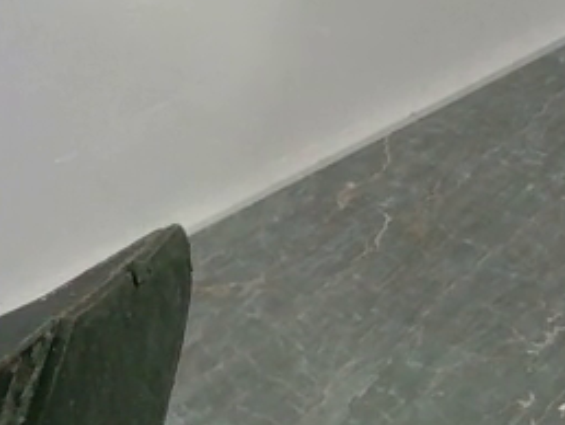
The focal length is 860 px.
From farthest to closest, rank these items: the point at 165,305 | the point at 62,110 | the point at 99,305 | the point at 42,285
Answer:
1. the point at 42,285
2. the point at 62,110
3. the point at 165,305
4. the point at 99,305

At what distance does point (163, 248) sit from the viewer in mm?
139

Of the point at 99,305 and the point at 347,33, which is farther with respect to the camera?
the point at 347,33

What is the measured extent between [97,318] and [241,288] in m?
0.597

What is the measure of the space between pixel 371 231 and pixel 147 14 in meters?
0.254

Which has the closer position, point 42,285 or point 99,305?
point 99,305

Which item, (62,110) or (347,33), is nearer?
(62,110)

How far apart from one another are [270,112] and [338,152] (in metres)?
0.077

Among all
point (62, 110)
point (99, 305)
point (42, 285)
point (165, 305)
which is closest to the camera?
point (99, 305)

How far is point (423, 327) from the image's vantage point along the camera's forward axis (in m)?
0.616

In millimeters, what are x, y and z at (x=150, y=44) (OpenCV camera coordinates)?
(-107, -139, 721)

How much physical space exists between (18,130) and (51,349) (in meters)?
0.644

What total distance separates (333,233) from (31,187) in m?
0.249

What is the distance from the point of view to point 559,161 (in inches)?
28.24

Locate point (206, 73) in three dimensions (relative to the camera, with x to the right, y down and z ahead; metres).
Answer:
(-0.063, -0.122, 0.755)

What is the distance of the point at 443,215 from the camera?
705mm

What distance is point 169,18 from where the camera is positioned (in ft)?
2.351

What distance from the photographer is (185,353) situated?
2.187 ft

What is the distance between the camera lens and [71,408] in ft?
0.343

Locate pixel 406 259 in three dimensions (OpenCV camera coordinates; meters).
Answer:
(0.099, 0.036, 0.677)

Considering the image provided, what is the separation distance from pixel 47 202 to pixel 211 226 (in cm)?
13.7

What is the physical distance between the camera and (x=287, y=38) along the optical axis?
2.523 feet

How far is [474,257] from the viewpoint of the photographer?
2.159 ft
